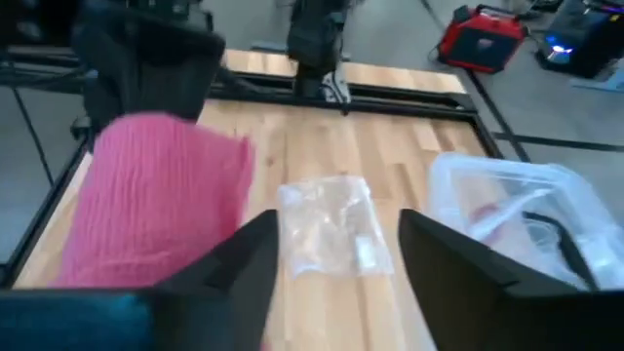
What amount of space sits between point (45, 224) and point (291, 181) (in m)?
0.334

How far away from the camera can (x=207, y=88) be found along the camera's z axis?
156 millimetres

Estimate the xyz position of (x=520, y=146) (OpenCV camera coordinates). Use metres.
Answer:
(1.308, -0.174, 1.969)

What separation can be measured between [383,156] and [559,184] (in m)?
0.270

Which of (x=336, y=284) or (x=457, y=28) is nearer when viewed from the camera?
(x=336, y=284)

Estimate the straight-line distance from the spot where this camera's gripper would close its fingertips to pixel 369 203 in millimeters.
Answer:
410

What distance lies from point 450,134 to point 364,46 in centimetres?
188.6

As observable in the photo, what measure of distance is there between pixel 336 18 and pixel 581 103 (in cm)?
281.7

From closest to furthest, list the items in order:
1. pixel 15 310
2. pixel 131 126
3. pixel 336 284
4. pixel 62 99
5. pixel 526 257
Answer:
pixel 15 310, pixel 131 126, pixel 526 257, pixel 336 284, pixel 62 99

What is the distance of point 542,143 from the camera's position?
2030 mm

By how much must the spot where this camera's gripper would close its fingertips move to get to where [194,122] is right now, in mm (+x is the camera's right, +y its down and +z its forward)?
(-66, -43, 41)

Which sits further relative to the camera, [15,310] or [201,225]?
[201,225]

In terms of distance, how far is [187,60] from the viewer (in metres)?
0.154

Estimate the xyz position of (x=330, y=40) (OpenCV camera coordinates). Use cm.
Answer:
(3.2, -22.9, 53.9)

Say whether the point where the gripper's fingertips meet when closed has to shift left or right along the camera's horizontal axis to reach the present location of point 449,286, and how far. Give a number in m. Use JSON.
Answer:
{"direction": "right", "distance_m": 0.022}

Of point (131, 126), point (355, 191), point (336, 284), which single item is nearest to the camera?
point (131, 126)

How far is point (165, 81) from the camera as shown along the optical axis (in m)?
0.147

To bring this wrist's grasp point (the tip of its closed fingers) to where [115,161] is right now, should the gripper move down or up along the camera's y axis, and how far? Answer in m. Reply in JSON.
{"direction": "up", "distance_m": 0.023}

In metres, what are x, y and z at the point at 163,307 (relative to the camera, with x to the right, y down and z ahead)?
(-0.017, 0.016, 0.037)

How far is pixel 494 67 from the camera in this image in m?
2.360

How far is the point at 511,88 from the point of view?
2409 mm

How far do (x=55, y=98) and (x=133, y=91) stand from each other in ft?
1.967

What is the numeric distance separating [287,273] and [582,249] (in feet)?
1.064

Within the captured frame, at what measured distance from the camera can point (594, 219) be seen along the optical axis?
0.337 m

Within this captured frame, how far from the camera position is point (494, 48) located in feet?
7.355

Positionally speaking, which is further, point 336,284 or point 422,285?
point 336,284

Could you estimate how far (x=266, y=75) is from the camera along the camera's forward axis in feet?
2.154
